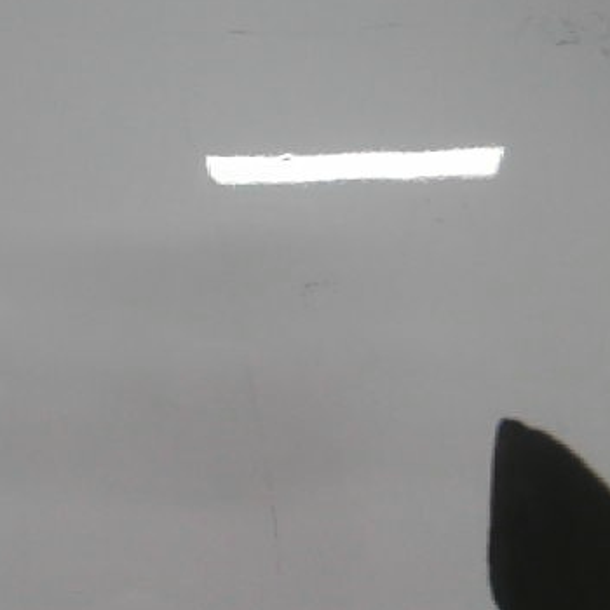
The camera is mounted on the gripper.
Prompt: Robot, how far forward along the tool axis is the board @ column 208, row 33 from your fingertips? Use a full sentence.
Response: The along-axis distance from the fingertips to the board @ column 208, row 33 works out to 9.8 in.

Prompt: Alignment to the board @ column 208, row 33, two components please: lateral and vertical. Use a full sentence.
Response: Getting the TCP in line with the board @ column 208, row 33 takes 0.1 in to the left and 1.8 in up.

